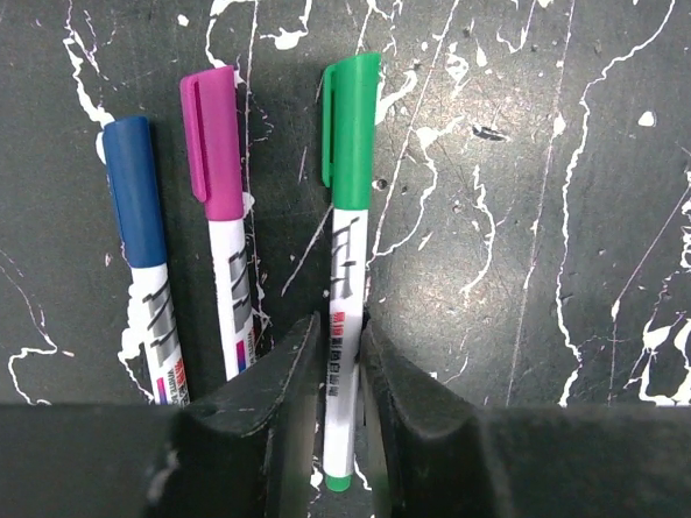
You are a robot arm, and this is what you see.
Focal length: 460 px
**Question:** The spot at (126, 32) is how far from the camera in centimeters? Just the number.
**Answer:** 12.4

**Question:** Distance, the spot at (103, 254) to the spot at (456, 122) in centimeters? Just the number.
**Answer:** 11.4

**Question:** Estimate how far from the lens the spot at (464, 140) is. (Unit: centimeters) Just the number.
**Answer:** 13.6

